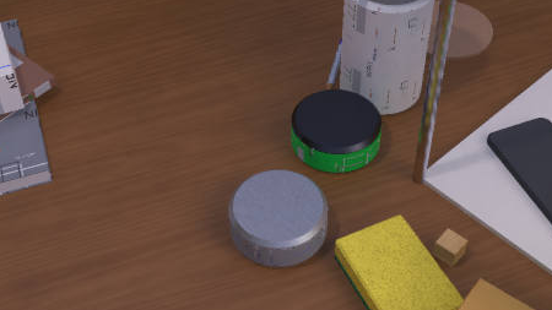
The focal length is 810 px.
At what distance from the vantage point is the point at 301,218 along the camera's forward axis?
684 mm

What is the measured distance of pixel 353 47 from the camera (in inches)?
29.90

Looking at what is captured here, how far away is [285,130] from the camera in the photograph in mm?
801

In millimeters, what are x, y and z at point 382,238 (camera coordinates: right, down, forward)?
(88, 69, 682)

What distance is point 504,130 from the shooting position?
777 millimetres

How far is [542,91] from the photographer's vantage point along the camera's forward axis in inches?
32.44

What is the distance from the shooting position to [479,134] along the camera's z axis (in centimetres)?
78.6

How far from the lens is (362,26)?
73.3 centimetres

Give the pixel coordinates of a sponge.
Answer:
(398, 282)

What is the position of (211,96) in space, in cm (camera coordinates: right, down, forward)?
(-6.7, -6.1, 83.5)

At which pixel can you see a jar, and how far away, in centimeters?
[387,26], 72.2 centimeters

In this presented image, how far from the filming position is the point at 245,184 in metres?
0.710
